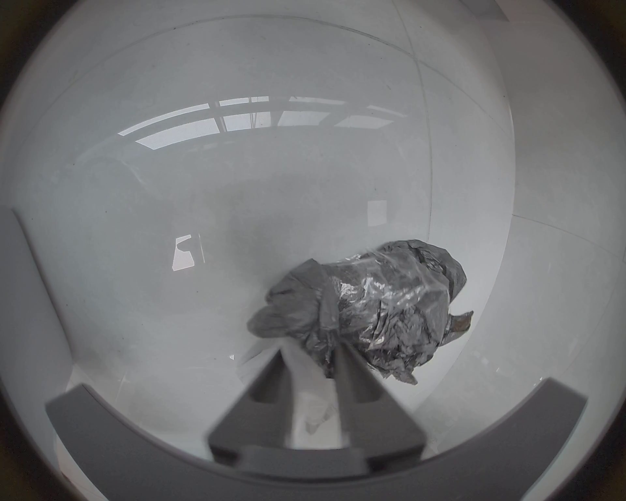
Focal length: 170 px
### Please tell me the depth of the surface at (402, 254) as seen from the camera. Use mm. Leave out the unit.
109

